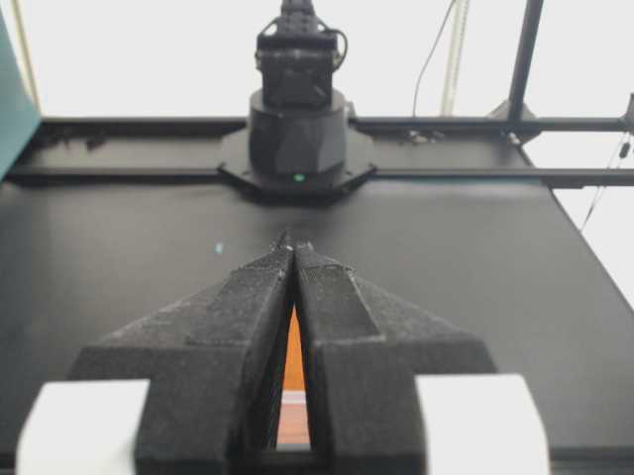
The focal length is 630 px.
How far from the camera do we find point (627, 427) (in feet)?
1.349

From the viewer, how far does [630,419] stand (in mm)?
416

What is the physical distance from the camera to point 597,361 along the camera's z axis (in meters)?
0.464

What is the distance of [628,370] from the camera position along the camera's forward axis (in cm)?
45.7

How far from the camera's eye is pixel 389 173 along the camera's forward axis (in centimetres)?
72.7
